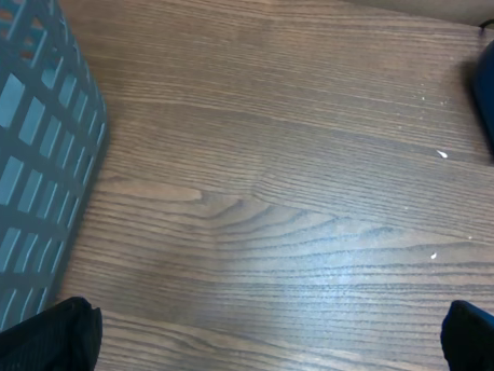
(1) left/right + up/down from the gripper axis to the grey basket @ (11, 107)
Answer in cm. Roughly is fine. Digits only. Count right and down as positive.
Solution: -13, -3
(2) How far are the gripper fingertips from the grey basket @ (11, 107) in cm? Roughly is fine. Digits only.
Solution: 17
